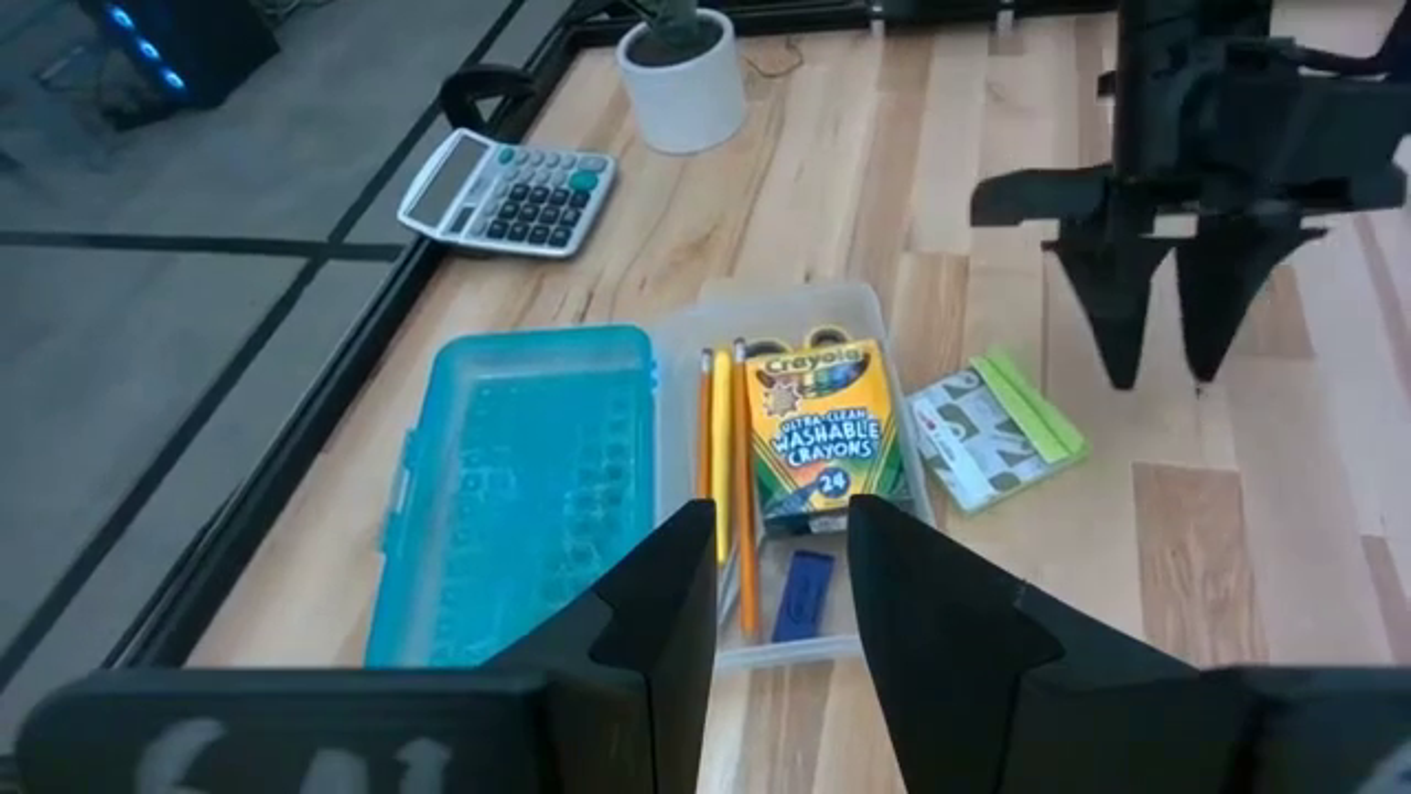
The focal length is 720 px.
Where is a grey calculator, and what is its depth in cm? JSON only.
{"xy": [501, 197], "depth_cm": 58.1}
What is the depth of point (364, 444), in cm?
47.7
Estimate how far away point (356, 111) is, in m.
2.916
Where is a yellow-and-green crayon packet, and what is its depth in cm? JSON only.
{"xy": [825, 420], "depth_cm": 37.1}
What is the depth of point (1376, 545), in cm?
31.9
